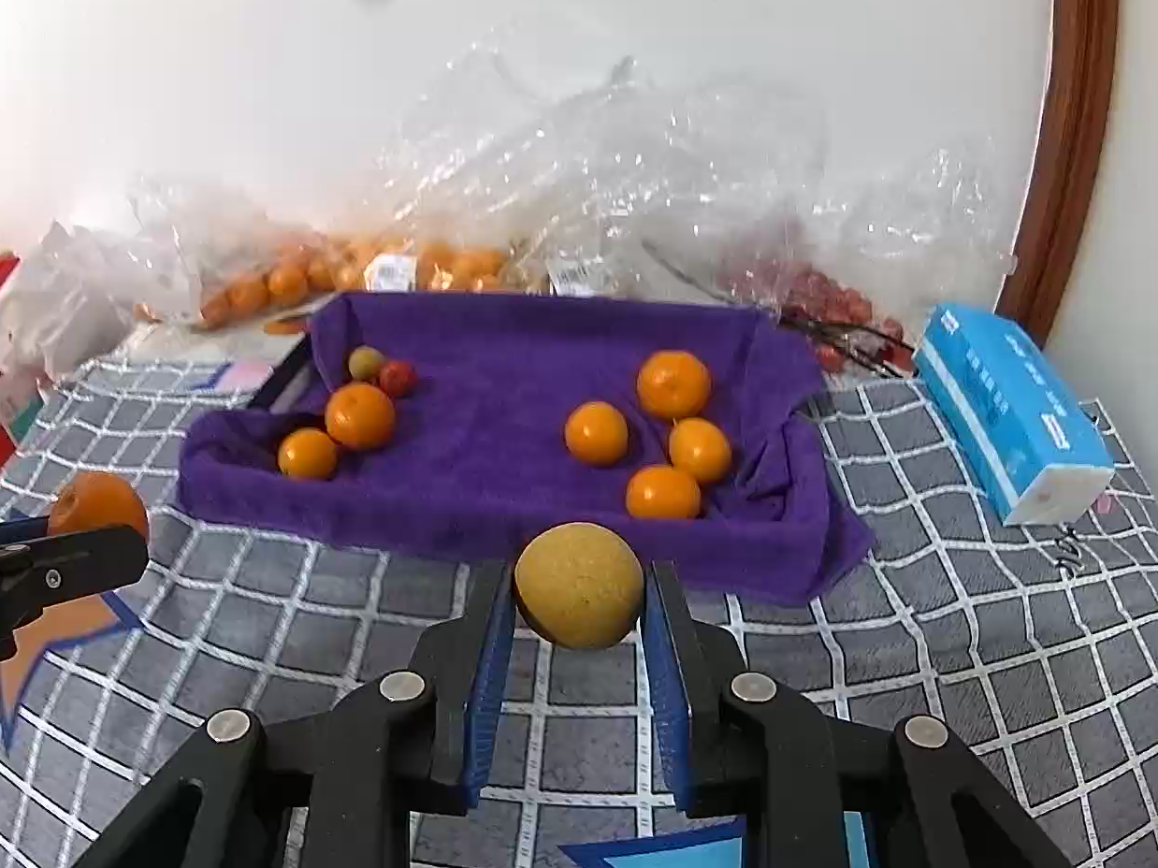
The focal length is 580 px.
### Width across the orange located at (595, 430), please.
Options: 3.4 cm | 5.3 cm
3.4 cm

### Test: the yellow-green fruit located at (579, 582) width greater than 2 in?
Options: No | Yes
No

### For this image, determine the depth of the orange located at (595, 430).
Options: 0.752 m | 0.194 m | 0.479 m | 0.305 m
0.305 m

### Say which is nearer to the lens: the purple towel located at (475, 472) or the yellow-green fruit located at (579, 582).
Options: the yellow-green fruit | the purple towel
the yellow-green fruit

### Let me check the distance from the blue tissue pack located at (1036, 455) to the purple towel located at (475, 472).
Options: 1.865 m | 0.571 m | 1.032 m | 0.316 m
0.316 m

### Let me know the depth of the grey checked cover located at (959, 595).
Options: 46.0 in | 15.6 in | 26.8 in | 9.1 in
9.1 in

